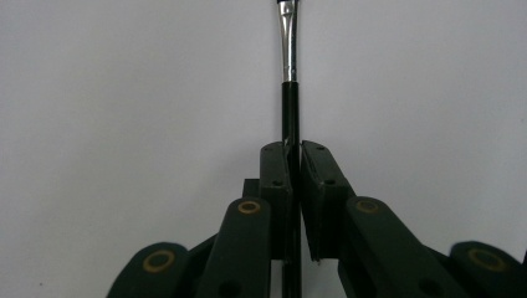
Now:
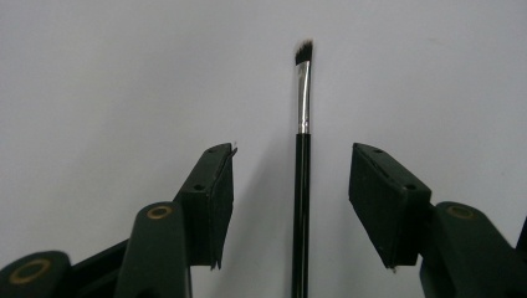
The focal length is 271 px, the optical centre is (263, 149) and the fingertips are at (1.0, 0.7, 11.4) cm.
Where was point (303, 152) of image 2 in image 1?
[291, 102]
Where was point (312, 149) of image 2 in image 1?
[301, 102]
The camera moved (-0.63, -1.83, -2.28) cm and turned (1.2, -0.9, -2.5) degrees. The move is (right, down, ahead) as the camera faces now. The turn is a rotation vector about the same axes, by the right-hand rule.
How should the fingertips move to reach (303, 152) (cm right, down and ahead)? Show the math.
In image 1: (291, 102)
Lens distortion: small
Corrected for the turn = (291, 102) rotated by (-1.2, 0.9, 2.5) degrees = (297, 109)
Parallax in y = 109 - 152 = -43 px
Pixels from centre = 109 - 149 = -40 px
Depth = (focal length · move down - pixels from centre · move ahead) / parallax = (271 · (-1.83) - (-40) · (-2.28)) / (-43) = (-495.93 - 91.2) / (-43) = -587.13 / (-43) = 13.7 cm
Right of the camera = (x - centre x) · depth / focal length = (303 - 263) · 13.7 / 271 = 2.0 cm
Down from the camera = (y - centre y) · depth / focal length = (152 - 149) · 13.7 / 271 = 0.2 cm
Offset = (right, down, depth) - fingertips = (2.0, 0.2, 13.7) - (1.0, 0.7, 11.4) = (1.0, -0.5, 2.3) cm
Between the fingers? no
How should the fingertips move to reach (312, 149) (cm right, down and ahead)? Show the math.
In image 1: (301, 102)
Lens distortion: small
Corrected for the turn = (301, 102) rotated by (-1.2, 0.9, 2.5) degrees = (307, 110)
Parallax in y = 110 - 149 = -39 px
Pixels from centre = 110 - 149 = -39 px
Depth = (focal length · move down - pixels from centre · move ahead) / parallax = (271 · (-1.83) - (-39) · (-2.28)) / (-39) = (-495.93 - 88.92) / (-39) = -584.85 / (-39) = 15.0 cm
Right of the camera = (x - centre x) · depth / focal length = (312 - 263) · 15.0 / 271 = 2.7 cm
Down from the camera = (y - centre y) · depth / focal length = (149 - 149) · 15.0 / 271 = 0.0 cm
Offset = (right, down, depth) - fingertips = (2.7, 0.0, 15.0) - (1.0, 0.7, 11.4) = (1.7, -0.7, 3.6) cm
Between the fingers? no
